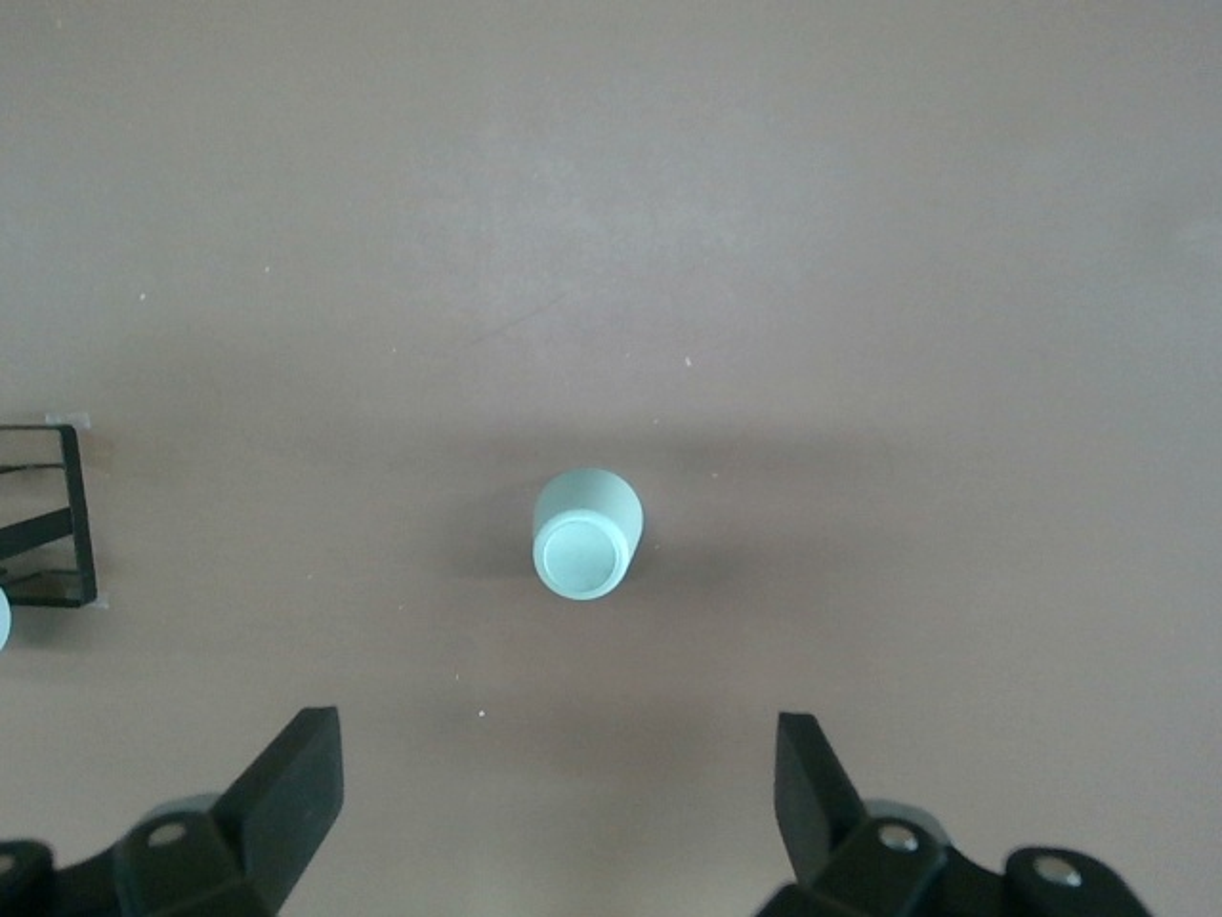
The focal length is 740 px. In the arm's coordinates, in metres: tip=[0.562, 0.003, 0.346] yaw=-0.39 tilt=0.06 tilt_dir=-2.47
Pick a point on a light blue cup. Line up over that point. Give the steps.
Light blue cup: at (587, 511)
Going straight down, the gripper lands at: (608, 465)
Gap right in the image ≈ -0.010 m
Gap up in the image ≈ -0.014 m
Image right, in the arm's axes = (cos(yaw), sin(yaw)) = (cos(-0.39), sin(-0.39)) = (0.925, -0.380)
Image up, in the arm's axes = (-sin(yaw), cos(yaw)) = (0.380, 0.925)
Move = gap right × image right + gap up × image up = -0.010 × (0.925, -0.380) + (-0.014) × (0.380, 0.925) = (-0.015, -0.009) m
Target = tip + move = (0.562, 0.003) + (-0.015, -0.009) = (0.547, -0.006) m
Distance to move = √((-0.015)² + (-0.009)²) = 0.017 m
Already lined up (within 0.02 m)? 0.017 < 0.02, so yes
